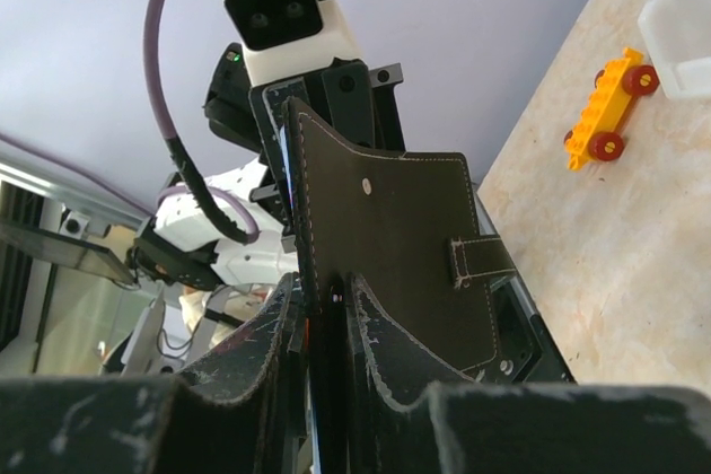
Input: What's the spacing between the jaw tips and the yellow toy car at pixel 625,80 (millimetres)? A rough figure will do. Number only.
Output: 413
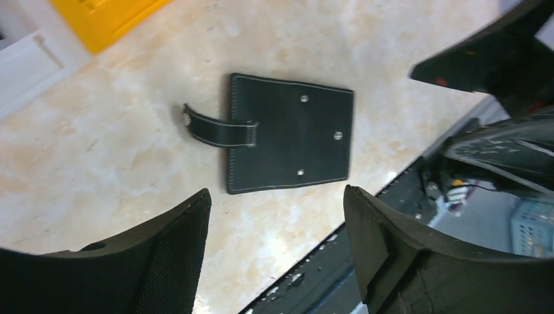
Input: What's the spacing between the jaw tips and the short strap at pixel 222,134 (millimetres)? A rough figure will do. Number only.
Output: 91
